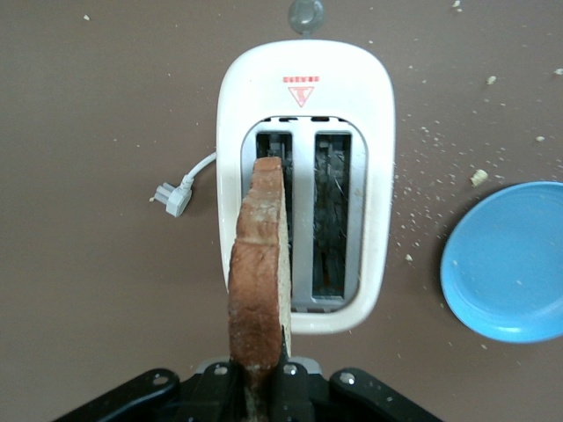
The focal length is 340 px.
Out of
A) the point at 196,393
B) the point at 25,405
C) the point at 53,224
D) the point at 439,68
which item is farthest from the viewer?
the point at 25,405

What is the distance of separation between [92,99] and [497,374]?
2.043 ft

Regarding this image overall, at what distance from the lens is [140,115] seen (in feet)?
1.303

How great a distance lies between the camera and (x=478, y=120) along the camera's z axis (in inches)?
14.75

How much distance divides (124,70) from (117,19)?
0.053m

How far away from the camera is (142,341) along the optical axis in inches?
18.89

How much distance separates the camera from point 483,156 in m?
0.384

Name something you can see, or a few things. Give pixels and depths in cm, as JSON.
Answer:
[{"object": "slice", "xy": [261, 265], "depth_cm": 11.8}]

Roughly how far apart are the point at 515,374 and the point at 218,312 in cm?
40.7

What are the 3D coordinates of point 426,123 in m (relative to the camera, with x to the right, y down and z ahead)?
(0.159, -0.102, 0.380)

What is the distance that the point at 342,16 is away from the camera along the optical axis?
35.8cm

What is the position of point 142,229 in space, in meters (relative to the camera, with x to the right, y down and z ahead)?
(-0.181, 0.019, 0.434)

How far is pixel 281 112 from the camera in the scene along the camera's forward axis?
0.758 feet

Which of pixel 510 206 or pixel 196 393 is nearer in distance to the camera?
pixel 196 393

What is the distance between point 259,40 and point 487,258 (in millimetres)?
366

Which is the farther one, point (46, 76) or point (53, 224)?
point (53, 224)

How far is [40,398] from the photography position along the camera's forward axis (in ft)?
1.694

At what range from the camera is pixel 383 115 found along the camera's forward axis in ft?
0.755
